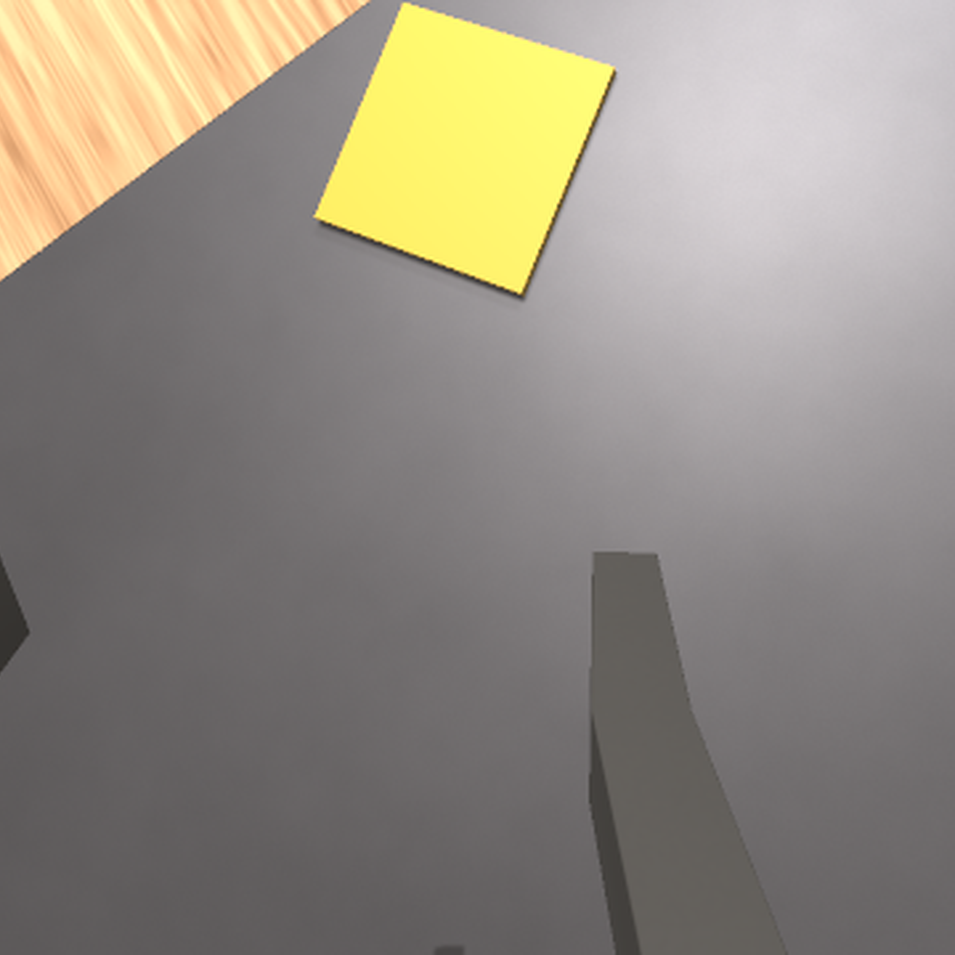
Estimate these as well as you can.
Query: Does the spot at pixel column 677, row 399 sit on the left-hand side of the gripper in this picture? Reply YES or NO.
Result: NO
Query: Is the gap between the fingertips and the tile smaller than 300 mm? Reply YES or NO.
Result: YES
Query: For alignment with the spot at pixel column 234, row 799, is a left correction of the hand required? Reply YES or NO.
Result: YES
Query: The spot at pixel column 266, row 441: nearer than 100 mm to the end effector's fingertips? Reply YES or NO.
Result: NO
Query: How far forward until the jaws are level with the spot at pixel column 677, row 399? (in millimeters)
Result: Roughly 154 mm ahead of the tips.
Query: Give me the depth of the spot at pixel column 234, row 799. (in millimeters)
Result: The spot at pixel column 234, row 799 sits about 286 mm away.
